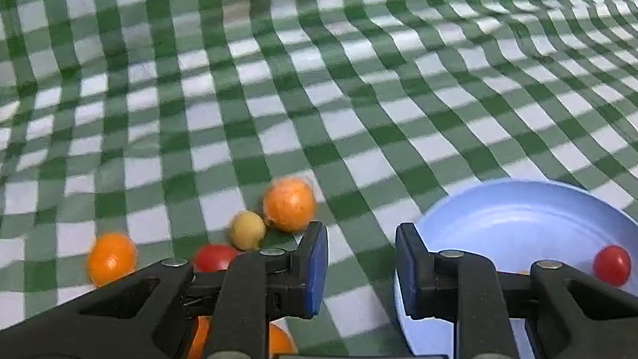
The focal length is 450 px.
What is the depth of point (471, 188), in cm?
32.3
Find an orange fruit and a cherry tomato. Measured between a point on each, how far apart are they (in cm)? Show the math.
Orange fruit: at (286, 202), depth ~ 31.1 cm
Cherry tomato: at (611, 264), depth ~ 26.3 cm
Offset across the image ~ 22.8 cm
Depth offset = 31.1 - 26.3 = 4.8 cm
Distance = sqrt(offset across the image**2 + depth offset**2) = sqrt(22.8**2 + 4.8**2) = 23.3 cm
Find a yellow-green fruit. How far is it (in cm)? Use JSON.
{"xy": [247, 229], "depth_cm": 30.2}
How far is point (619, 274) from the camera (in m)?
0.259
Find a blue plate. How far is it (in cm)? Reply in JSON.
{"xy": [517, 223], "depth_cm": 32.0}
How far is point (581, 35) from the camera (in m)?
0.599
